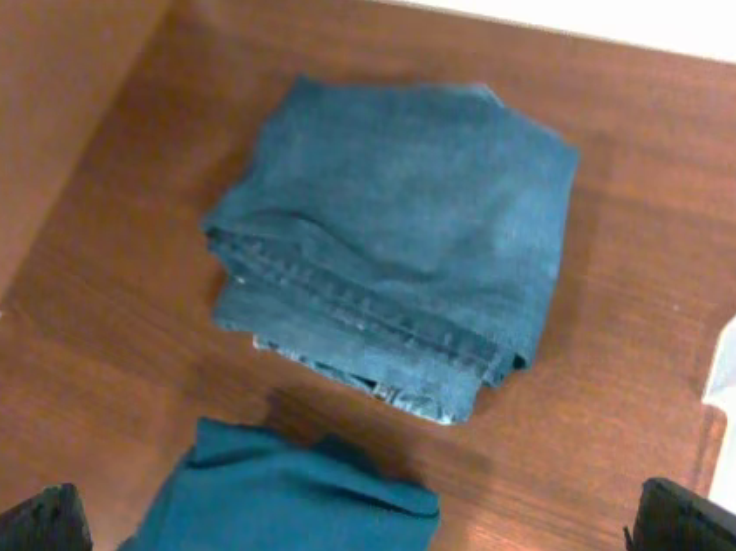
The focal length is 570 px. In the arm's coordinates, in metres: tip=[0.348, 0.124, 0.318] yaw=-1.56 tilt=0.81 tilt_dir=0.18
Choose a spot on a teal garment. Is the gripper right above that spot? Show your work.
Teal garment: pixel (281, 537)
Spot straight below the gripper: (443, 514)
Offset right in the picture ≈ -0.103 m
Offset up in the picture ≈ -0.016 m
Picture right, in the arm's axes = (cos(yaw), sin(yaw)) = (cos(-1.56), sin(-1.56)) = (0.011, -1.000)
Picture up, in the arm's axes = (-sin(yaw), cos(yaw)) = (1.000, 0.011)
Move = offset right * picture right + offset up * picture up = -0.103 * (0.011, -1.000) + (-0.016) * (1.000, 0.011) = (-0.017, 0.103) m
New position = tip + move = (0.348, 0.124) + (-0.017, 0.103) = (0.331, 0.227) m
Distance to move = sqrt((-0.017)^2 + 0.103^2) = 0.104 m
Lined up (within 0.02 m)? 0.104 >= 0.02, so no
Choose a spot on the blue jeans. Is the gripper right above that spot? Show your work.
Blue jeans: pixel (386, 229)
Spot straight below the gripper: (443, 514)
Offset right in the picture ≈ -0.032 m
Offset up in the picture ≈ 0.199 m
Picture right, in the arm's axes = (cos(yaw), sin(yaw)) = (cos(-1.56), sin(-1.56)) = (0.011, -1.000)
Picture up, in the arm's axes = (-sin(yaw), cos(yaw)) = (1.000, 0.011)
Move = offset right * picture right + offset up * picture up = -0.032 * (0.011, -1.000) + 0.199 * (1.000, 0.011) = (0.199, 0.034) m
New position = tip + move = (0.348, 0.124) + (0.199, 0.034) = (0.547, 0.158) m
Distance to move = sqrt(0.199^2 + 0.034^2) = 0.202 m
Lined up (within 0.02 m)? 0.202 >= 0.02, so no
